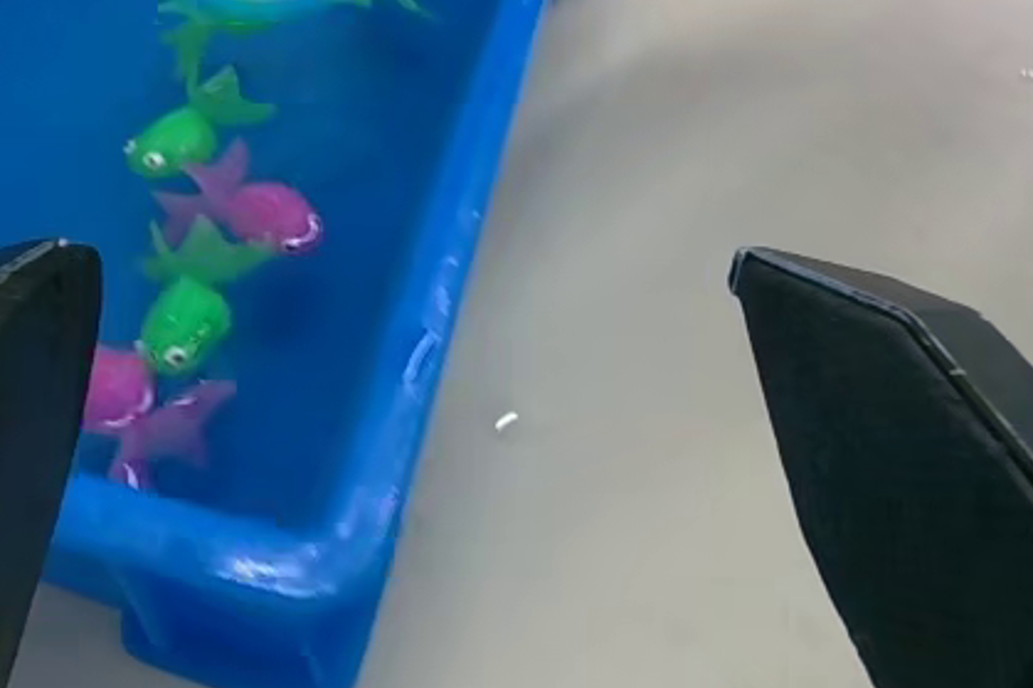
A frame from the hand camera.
**Question:** Does the green fish at (183,326) have a width below 0.03 meters? (yes/no)
**Answer:** Yes.

**Question:** left or right: which way should the green fish at (183,326) move to be centred horizontally in the shot?
**Answer:** Right.

**Question:** Right or left? Which way must the toy fish at (265,210) be moved for it to appear horizontally centred in the photo?
**Answer:** Right.

**Question:** Against the green fish at (183,326), is the toy fish at (265,210) down or up in the picture?
**Answer:** Up.

